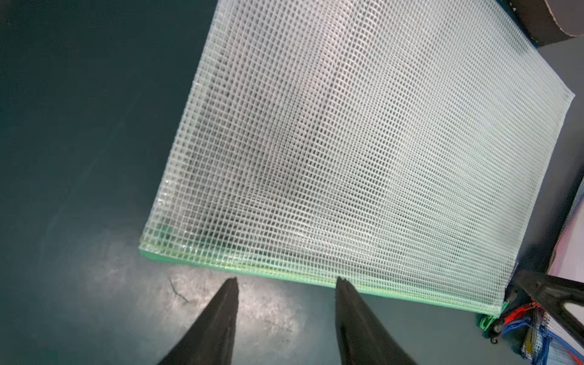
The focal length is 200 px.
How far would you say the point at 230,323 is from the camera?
0.08m

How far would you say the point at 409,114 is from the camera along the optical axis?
0.571ft

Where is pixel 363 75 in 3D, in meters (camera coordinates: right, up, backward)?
(0.056, 0.074, -0.157)

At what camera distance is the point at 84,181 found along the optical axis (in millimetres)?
140

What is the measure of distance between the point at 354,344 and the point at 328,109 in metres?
0.13

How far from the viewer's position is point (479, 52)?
188mm

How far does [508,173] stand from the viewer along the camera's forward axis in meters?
0.22

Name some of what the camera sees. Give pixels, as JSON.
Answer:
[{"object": "green mesh document bag", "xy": [363, 152]}]

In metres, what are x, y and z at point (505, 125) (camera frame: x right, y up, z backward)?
(0.221, 0.051, -0.210)

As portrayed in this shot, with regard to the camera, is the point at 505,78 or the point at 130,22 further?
the point at 505,78

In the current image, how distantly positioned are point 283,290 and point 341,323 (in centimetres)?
11.2

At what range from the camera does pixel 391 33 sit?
0.522ft

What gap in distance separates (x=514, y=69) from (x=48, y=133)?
39.7 centimetres

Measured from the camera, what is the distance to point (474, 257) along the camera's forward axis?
22.5 cm

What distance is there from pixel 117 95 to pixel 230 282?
0.465 feet

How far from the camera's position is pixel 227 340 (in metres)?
0.08

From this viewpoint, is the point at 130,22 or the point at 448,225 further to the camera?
the point at 448,225

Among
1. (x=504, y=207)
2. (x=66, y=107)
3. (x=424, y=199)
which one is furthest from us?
(x=504, y=207)
